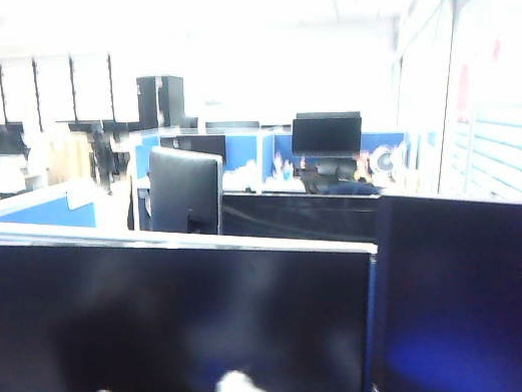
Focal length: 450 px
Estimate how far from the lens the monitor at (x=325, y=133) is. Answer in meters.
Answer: 3.623 meters
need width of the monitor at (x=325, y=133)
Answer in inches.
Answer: 12.9 inches
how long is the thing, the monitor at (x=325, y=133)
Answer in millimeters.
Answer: 514 millimeters
